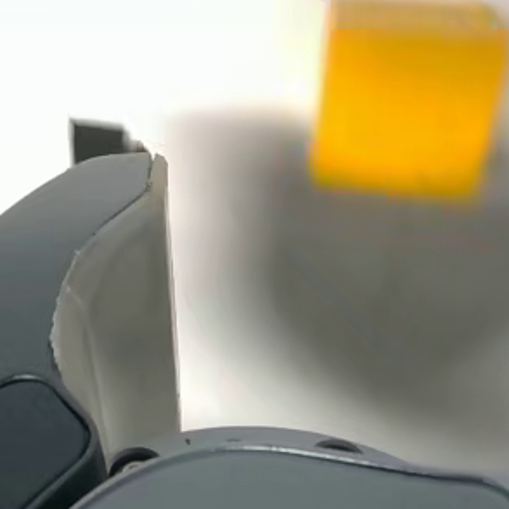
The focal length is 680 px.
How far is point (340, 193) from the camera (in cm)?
21.3
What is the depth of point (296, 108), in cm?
20.3
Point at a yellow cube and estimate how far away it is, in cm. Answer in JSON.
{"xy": [412, 96], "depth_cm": 15.6}
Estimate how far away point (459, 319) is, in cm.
22.3
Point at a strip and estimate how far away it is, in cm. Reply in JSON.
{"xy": [101, 135], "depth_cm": 22.6}
